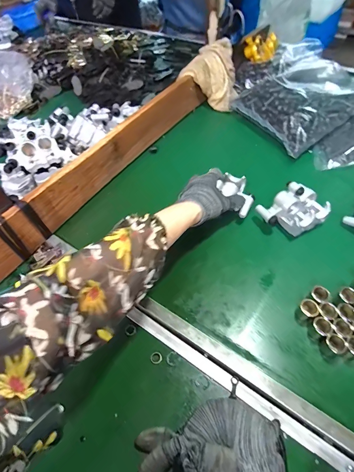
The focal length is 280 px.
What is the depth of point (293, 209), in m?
0.46
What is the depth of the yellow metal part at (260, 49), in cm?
77.5
